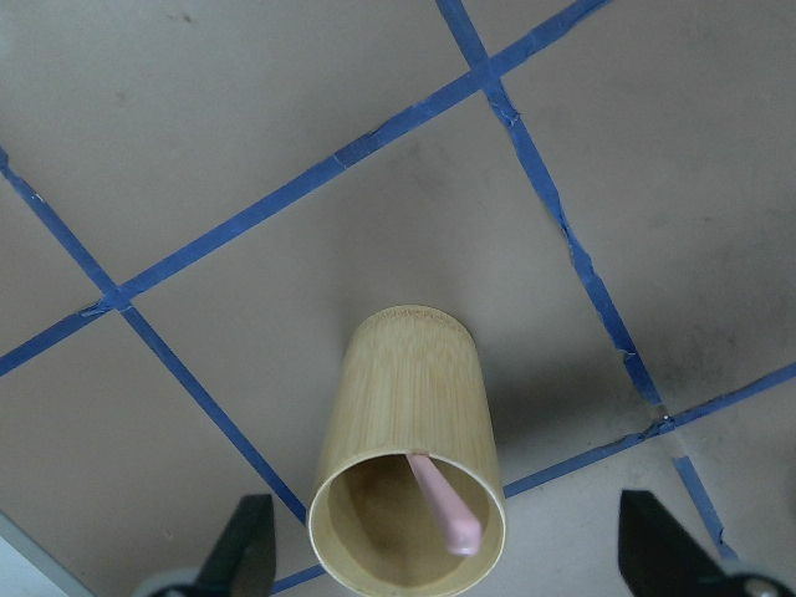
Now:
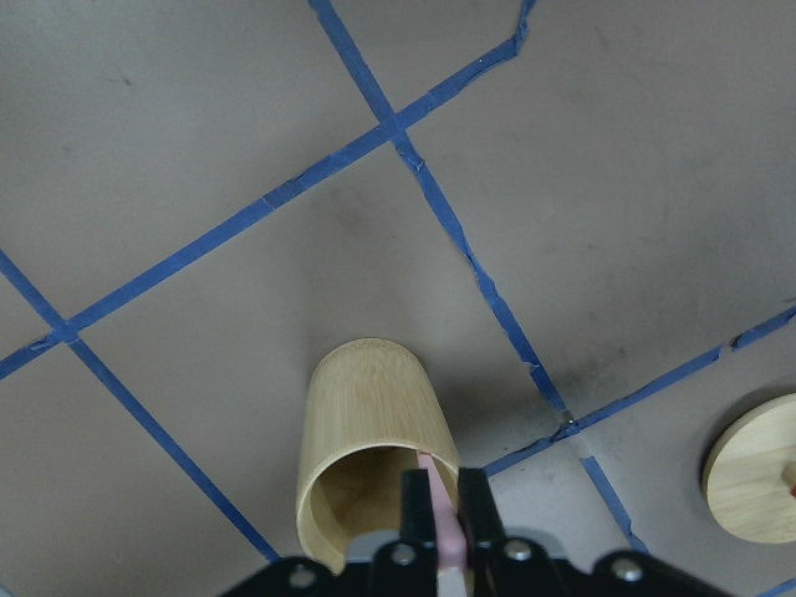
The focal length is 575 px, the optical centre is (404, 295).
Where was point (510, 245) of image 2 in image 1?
[613, 215]
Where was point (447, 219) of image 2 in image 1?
[541, 183]
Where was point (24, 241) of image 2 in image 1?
[75, 199]
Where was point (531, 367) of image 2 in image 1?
[626, 355]
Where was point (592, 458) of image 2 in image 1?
[686, 458]
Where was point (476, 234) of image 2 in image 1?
[574, 201]
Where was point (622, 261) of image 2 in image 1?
[743, 237]
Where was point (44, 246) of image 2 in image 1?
[96, 205]
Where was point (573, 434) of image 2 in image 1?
[667, 431]
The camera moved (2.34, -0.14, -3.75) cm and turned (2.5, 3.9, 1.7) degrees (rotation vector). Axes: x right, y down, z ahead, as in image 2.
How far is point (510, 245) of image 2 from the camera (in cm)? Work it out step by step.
Same point in image 1: (613, 215)
Lens distortion: small
With the camera's turn undone = (613, 215) rotated by (-2.5, -3.9, -1.7) degrees = (567, 236)
Parallax in x = 567 - 510 = 57 px
Pixels from centre = 567 - 404 = 163 px
Depth = (focal length * move right - pixels from centre * move ahead) / parallax = (575 * 2.34 - 163 * (-3.75)) / 57 = (1345.5 - (-611.25)) / 57 = 1956.75 / 57 = 34.3 cm
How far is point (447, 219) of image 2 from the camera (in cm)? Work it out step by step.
Same point in image 1: (541, 183)
Lens distortion: small
With the camera's turn undone = (541, 183) rotated by (-2.5, -3.9, -1.7) degrees = (496, 207)
Parallax in x = 496 - 447 = 49 px
Pixels from centre = 496 - 404 = 92 px
Depth = (focal length * move right - pixels from centre * move ahead) / parallax = (575 * 2.34 - 92 * (-3.75)) / 49 = (1345.5 - (-345)) / 49 = 1690.5 / 49 = 34.5 cm
